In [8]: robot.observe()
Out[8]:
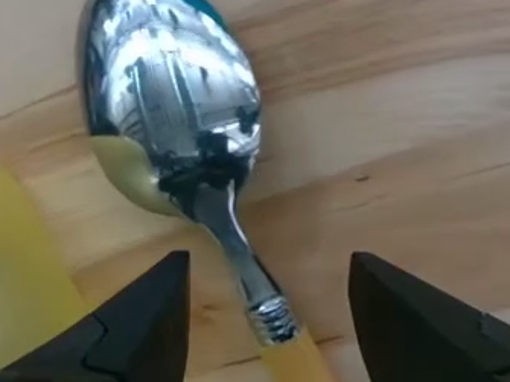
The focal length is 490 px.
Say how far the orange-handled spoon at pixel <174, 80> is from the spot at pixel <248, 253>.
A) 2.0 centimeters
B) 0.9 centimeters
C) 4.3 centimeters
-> C) 4.3 centimeters
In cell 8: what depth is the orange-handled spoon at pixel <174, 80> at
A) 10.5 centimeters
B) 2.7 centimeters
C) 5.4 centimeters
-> A) 10.5 centimeters
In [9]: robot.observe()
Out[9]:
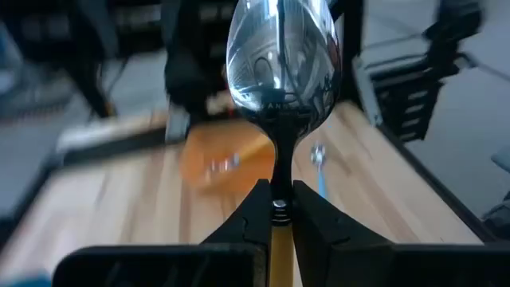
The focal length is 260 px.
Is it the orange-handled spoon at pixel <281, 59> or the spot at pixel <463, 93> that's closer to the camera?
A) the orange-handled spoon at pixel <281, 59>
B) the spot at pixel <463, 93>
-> A) the orange-handled spoon at pixel <281, 59>
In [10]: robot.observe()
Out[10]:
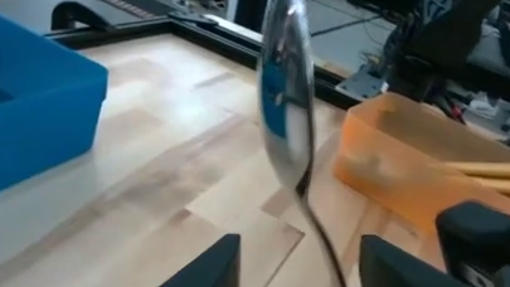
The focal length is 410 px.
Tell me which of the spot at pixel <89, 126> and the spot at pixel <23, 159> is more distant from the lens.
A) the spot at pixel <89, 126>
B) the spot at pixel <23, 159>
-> A) the spot at pixel <89, 126>
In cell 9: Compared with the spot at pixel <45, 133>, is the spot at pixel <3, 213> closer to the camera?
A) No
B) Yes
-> B) Yes
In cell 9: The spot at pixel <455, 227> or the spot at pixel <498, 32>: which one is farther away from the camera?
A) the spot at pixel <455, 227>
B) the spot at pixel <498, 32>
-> B) the spot at pixel <498, 32>
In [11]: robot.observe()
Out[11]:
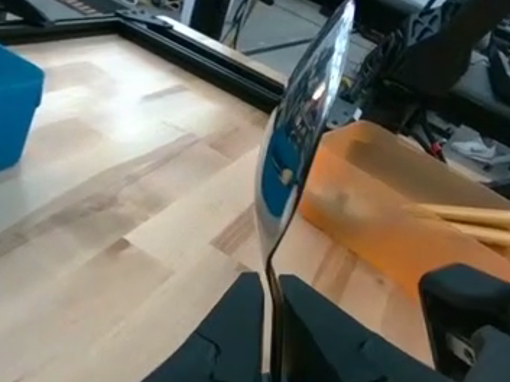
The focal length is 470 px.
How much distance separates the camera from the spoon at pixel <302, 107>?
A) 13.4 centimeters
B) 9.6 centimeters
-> B) 9.6 centimeters
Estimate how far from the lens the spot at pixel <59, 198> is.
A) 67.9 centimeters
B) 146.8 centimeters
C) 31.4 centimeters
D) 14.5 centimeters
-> C) 31.4 centimeters
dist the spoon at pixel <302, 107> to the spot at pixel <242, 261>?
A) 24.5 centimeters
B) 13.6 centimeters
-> A) 24.5 centimeters
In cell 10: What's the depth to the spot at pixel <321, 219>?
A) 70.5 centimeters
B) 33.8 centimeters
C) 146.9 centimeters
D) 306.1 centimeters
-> B) 33.8 centimeters
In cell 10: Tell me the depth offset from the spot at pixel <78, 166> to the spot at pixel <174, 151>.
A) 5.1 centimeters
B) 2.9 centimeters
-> A) 5.1 centimeters
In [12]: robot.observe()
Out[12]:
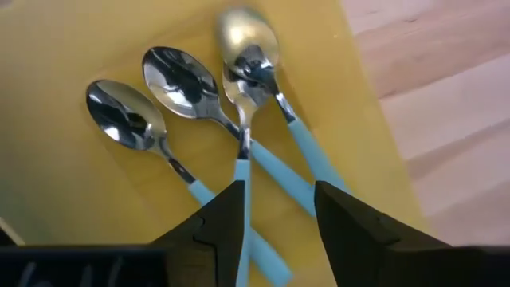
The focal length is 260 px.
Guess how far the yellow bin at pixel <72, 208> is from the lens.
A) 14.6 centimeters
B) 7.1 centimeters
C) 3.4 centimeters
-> A) 14.6 centimeters
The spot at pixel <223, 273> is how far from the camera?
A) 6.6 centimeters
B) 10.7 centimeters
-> A) 6.6 centimeters
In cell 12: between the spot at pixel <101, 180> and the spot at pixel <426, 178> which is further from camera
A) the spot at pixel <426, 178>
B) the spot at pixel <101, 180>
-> A) the spot at pixel <426, 178>
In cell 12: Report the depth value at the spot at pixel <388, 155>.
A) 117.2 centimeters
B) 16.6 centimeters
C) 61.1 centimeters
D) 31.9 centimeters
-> B) 16.6 centimeters
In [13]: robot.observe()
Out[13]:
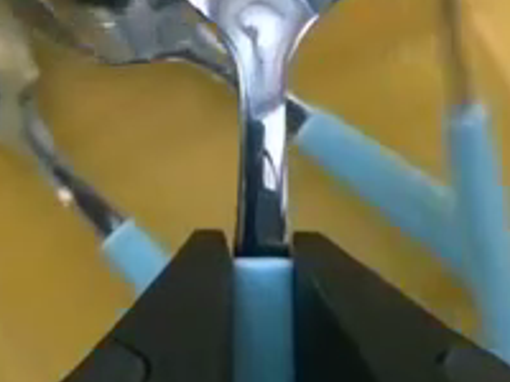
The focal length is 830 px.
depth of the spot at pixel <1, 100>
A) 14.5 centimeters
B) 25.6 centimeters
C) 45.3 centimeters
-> A) 14.5 centimeters
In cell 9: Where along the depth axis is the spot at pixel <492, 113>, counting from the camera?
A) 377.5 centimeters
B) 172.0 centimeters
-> B) 172.0 centimeters
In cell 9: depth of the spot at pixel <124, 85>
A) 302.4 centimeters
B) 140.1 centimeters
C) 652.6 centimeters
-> A) 302.4 centimeters
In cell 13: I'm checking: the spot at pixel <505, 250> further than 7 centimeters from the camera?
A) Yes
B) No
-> A) Yes
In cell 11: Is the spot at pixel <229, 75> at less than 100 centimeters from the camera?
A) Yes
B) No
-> A) Yes
